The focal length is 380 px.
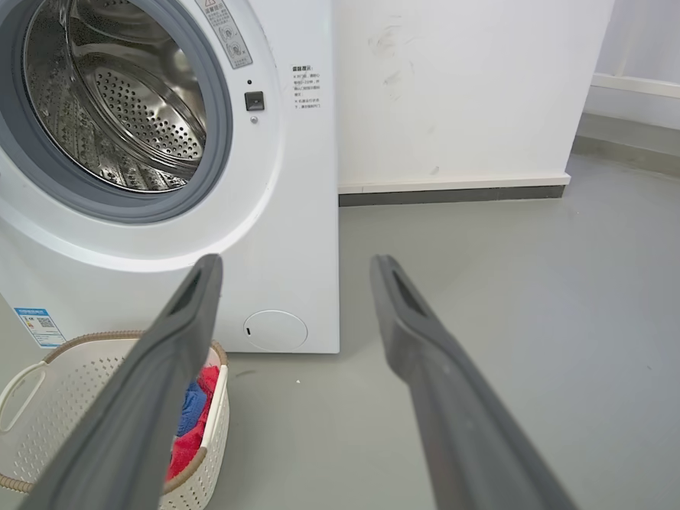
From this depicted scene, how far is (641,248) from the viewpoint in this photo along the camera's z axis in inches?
39.48

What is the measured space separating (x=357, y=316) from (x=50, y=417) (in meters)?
0.579

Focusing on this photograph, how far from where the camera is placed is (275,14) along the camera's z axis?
0.375m

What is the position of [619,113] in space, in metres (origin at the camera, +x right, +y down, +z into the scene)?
(1.075, -0.548, 1.559)

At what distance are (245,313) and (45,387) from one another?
0.325 meters

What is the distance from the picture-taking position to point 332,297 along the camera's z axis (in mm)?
620

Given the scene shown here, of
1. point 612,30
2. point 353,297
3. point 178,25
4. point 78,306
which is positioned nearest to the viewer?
point 178,25

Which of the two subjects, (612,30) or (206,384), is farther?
(612,30)

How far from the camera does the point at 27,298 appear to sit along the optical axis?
2.004 ft

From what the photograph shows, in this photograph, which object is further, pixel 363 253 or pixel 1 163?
pixel 363 253

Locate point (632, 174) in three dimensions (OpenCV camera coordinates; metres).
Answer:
(0.944, -0.261, 1.322)

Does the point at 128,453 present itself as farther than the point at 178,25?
No

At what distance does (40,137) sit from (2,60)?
120mm

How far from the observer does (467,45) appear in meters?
0.952

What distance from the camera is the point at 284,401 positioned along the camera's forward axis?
0.661 m

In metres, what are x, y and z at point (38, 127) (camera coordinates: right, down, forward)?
(-0.459, -0.196, 0.511)

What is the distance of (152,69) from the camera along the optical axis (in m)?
0.751

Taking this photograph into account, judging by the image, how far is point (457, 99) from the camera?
102.5cm

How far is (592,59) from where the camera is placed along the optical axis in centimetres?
99.4

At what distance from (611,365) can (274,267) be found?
0.626m

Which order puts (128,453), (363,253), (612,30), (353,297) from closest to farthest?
(128,453) → (353,297) → (363,253) → (612,30)

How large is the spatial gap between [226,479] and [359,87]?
3.009 feet

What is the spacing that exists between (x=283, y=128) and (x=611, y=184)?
1235mm
